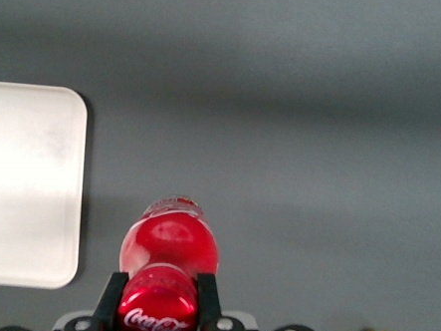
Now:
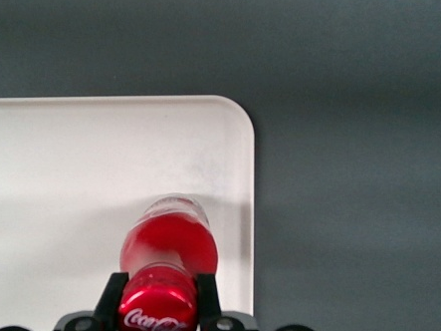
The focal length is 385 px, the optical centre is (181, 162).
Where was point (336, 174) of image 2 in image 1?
[142, 149]
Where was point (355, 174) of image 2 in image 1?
[154, 150]
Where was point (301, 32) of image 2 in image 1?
[125, 56]
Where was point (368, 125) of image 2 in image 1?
[164, 119]
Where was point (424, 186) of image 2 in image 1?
[196, 161]
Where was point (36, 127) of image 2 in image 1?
out of view
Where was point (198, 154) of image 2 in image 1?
[54, 128]
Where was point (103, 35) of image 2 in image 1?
out of view
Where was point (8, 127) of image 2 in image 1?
out of view
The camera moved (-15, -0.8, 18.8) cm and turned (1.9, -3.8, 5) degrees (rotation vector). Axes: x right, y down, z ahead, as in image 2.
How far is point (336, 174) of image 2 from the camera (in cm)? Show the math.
Match in image 1: (142, 149)
Lens distortion: small
With the camera's turn undone = (142, 149) rotated by (-1.9, 3.8, -5) degrees = (167, 164)
Shift in x = 167 - 336 = -169 px
Pixels from centre = 167 - 181 = -14 px
Depth = (focal length × move right - pixels from centre × move ahead) / shift = (385 × (-15) - (-14) × 18.8) / (-169) = (-5775 - (-263.2)) / (-169) = -5511.8 / (-169) = 32.6 cm
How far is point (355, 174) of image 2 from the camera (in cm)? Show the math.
Match in image 1: (154, 150)
Lens distortion: small
With the camera's turn undone = (154, 150) rotated by (-1.9, 3.8, -5) degrees = (179, 164)
Shift in x = 179 - 355 = -176 px
Pixels from centre = 179 - 181 = -2 px
Depth = (focal length × move right - pixels from centre × move ahead) / shift = (385 × (-15) - (-2) × 18.8) / (-176) = (-5775 - (-37.6)) / (-176) = -5737.4 / (-176) = 32.6 cm
